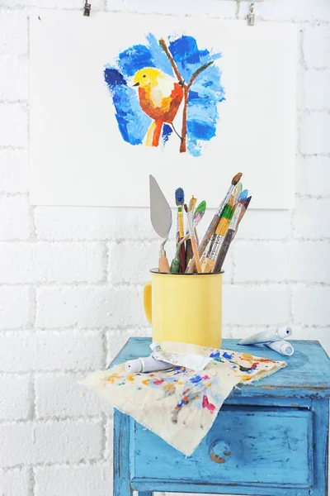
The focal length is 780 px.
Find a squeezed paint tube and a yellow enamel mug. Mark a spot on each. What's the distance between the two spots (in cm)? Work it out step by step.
Squeezed paint tube: pixel (181, 359), depth ≈ 104.3 cm
Yellow enamel mug: pixel (185, 307), depth ≈ 110.4 cm
Offset in the image plane ≈ 6.4 cm
Depth offset = 110.4 - 104.3 = 6.1 cm
Total distance = √(offset in the image plane² + depth offset²) = √(6.4² + 6.1²) = 8.8 cm
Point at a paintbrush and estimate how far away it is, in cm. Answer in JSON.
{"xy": [215, 221], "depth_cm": 112.7}
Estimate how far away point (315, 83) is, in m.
1.353
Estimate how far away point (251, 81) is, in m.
1.337
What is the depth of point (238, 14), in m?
1.343
